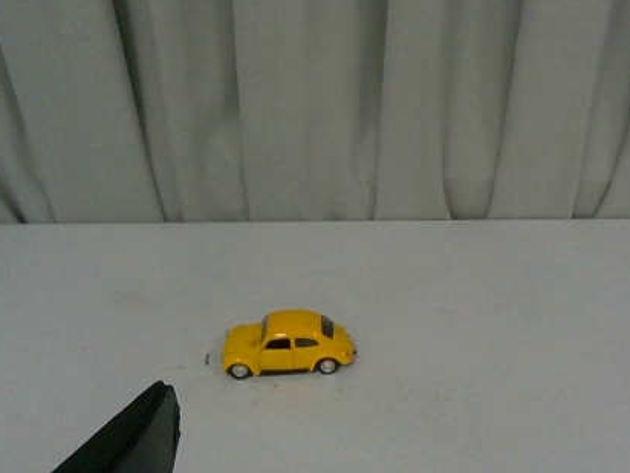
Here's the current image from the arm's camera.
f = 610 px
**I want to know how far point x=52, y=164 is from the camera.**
635 mm

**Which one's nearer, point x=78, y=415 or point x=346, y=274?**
point x=78, y=415

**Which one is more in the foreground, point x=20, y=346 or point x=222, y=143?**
point x=20, y=346

